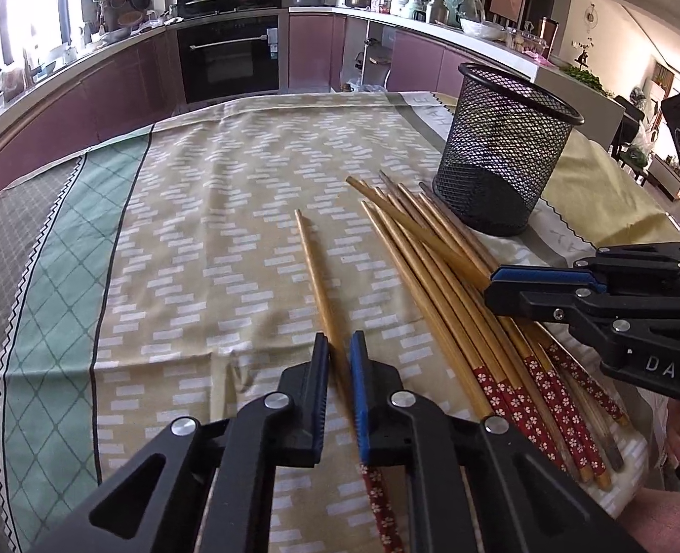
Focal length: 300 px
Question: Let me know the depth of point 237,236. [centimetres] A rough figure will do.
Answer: 17 cm or so.

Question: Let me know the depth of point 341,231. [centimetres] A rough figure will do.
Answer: 18 cm or so.

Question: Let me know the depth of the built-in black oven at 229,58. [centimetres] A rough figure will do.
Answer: 170 cm or so.

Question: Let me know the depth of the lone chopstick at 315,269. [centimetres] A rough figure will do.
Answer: 16 cm or so.

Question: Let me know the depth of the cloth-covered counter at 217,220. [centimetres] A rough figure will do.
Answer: 18 cm or so.

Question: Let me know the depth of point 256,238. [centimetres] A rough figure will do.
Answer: 17 cm or so.

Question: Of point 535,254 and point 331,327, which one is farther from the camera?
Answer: Point 535,254 lies farther out.

